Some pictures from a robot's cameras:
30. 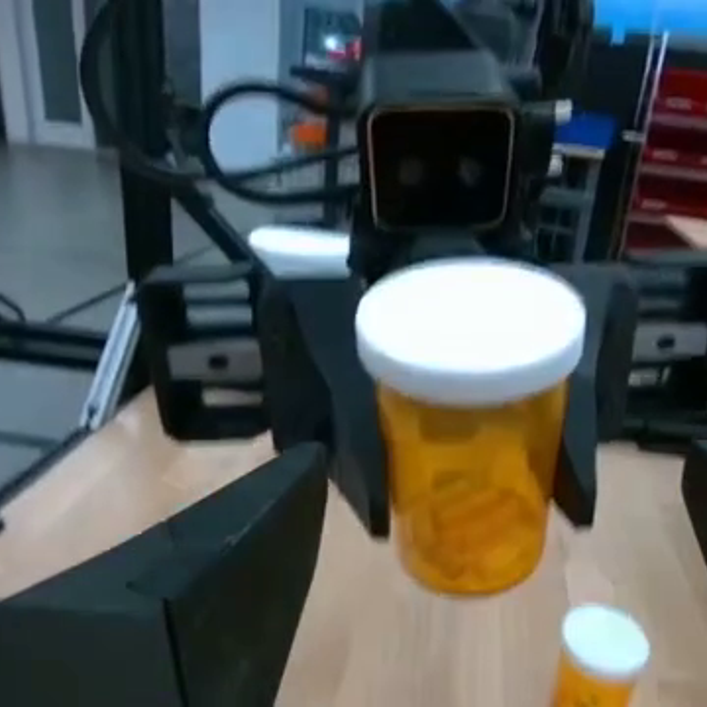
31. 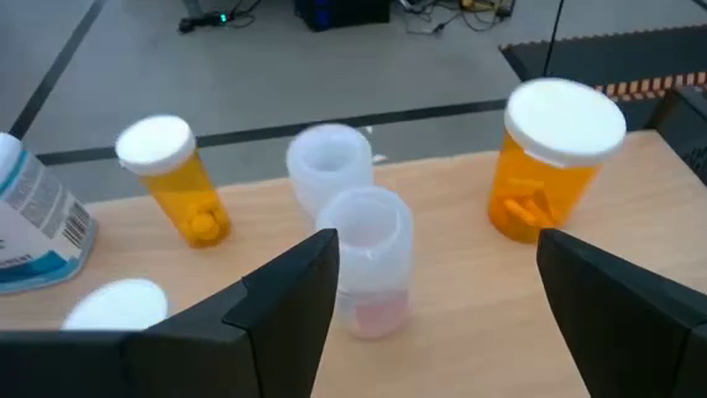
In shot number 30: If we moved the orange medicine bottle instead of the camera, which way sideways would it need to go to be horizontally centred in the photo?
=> Left.
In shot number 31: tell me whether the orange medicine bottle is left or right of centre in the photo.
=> Right.
